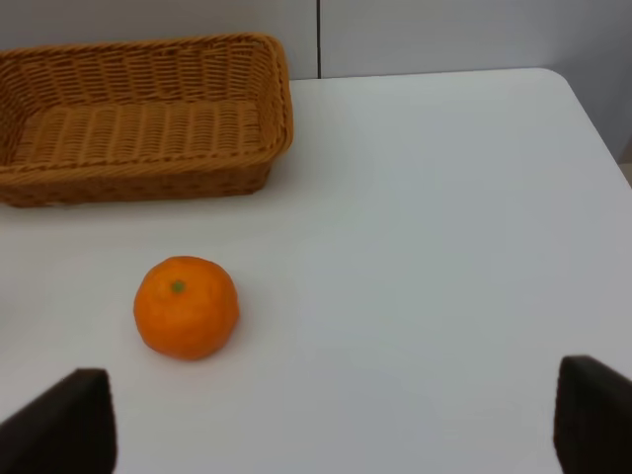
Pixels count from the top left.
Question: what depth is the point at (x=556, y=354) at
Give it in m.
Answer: ~0.43 metres.

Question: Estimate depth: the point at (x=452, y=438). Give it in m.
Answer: ~0.39 metres.

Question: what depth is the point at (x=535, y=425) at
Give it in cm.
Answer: ~39 centimetres.

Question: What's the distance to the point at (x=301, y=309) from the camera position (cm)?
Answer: ~46 centimetres.

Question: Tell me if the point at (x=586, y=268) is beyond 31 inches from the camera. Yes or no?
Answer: No.

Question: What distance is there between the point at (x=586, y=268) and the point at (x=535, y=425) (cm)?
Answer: ~15 centimetres.

